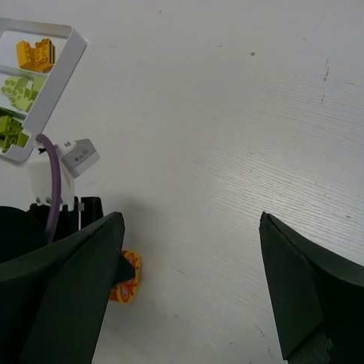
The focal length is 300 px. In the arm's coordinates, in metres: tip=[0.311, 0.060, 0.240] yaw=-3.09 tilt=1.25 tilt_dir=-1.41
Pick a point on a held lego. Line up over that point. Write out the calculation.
Held lego: pixel (126, 291)
Going straight down, the gripper lands at: (258, 261)
Gap right in the image ≈ -0.158 m
Gap up in the image ≈ -0.035 m
Image right, in the arm's axes = (cos(yaw), sin(yaw)) = (cos(-3.09), sin(-3.09)) = (-0.999, -0.052)
Image up, in the arm's axes = (-sin(yaw), cos(yaw)) = (0.052, -0.999)
Move = gap right × image right + gap up × image up = -0.158 × (-0.999, -0.052) + (-0.035) × (0.052, -0.999) = (0.156, 0.043) m
New position = tip + move = (0.311, 0.060) + (0.156, 0.043) = (0.467, 0.103) m
Length of the move = √(0.156² + 0.043²) = 0.162 m
Already lined up (within 0.02 m)? 0.162 ≥ 0.02, so no
